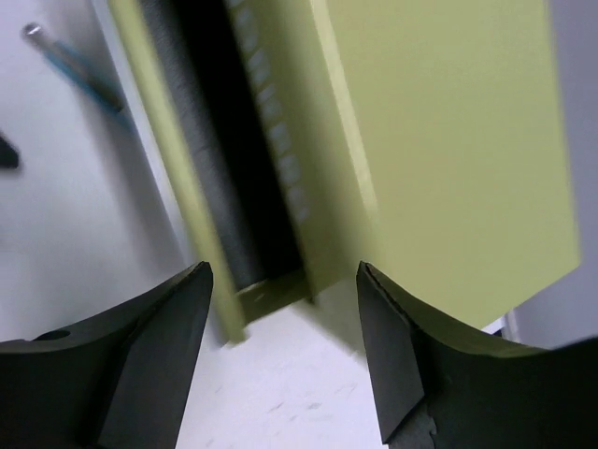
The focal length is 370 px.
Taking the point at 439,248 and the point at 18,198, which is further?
the point at 18,198

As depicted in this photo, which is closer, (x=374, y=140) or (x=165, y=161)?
(x=374, y=140)

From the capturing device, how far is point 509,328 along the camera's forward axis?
0.504m

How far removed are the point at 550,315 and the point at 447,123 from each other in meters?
0.426

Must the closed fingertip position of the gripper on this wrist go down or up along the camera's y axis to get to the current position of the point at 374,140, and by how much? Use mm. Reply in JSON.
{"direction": "up", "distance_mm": 53}

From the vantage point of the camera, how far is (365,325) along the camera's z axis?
130 millimetres

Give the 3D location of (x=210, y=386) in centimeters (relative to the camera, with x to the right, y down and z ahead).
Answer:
(-8.3, 14.6, 34.0)

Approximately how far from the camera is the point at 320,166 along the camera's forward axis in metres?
0.161

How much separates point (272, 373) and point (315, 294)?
181 mm

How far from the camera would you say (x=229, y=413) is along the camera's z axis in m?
0.350

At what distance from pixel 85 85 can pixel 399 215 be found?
10.30 inches

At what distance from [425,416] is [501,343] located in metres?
0.020

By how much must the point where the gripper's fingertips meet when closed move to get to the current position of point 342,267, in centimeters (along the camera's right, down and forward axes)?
(2.7, 0.2, 2.7)

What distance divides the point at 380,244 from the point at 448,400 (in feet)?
0.326

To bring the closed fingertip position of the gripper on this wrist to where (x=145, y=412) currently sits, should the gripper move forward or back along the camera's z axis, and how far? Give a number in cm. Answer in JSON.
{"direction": "back", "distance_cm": 6.4}

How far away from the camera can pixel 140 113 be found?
6.89 inches

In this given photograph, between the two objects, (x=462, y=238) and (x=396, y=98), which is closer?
(x=396, y=98)

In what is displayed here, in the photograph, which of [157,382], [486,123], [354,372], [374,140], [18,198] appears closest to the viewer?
[157,382]

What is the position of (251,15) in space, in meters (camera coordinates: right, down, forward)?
(-0.022, -0.098, 0.166)

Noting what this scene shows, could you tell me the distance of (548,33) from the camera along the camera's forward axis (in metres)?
0.180

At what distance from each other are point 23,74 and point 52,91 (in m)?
0.020

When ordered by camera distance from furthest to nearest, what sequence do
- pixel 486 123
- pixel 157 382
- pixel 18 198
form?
pixel 18 198 > pixel 486 123 > pixel 157 382

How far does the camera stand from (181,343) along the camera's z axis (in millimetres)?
111

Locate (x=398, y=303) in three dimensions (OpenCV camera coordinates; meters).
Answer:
(0.027, 0.020, 0.099)

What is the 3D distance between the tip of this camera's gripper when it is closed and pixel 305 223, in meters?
0.052

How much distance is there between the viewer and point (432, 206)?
162mm

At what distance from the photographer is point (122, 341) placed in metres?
0.075
